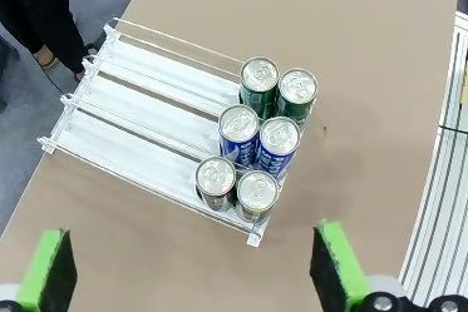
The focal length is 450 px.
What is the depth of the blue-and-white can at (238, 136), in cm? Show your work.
Actual span ≈ 4.7 cm
Endpoints: (220, 136), (257, 136)
Span in pixels = 257 - 220 = 37 px
Depth = focal length * actual span / span in pixels = 450 * 4.7 / 37 = 57.2 cm
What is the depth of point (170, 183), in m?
0.680
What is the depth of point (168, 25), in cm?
80.9
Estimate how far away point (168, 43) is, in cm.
79.1
